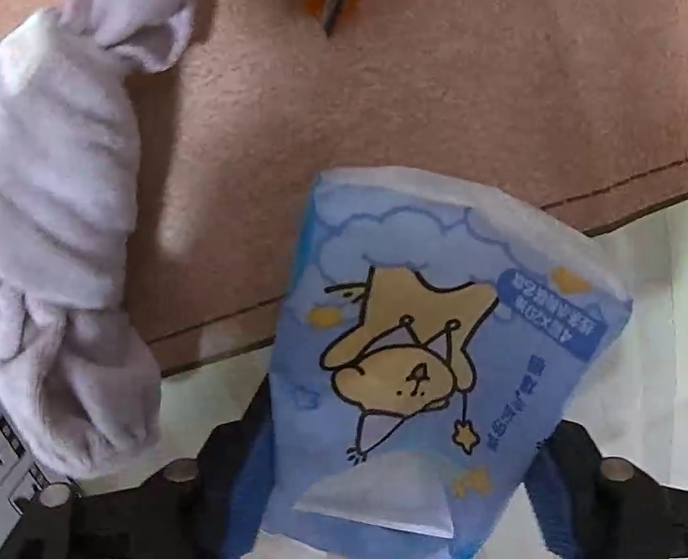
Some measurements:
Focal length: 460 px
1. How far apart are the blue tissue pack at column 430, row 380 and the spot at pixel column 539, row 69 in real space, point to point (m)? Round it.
0.07
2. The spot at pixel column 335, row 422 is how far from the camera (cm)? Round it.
9
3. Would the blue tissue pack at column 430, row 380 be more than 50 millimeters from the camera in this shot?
Yep.
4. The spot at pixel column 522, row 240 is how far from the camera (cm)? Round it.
7
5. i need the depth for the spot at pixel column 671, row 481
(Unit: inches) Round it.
5
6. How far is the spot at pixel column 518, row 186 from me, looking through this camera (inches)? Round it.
4
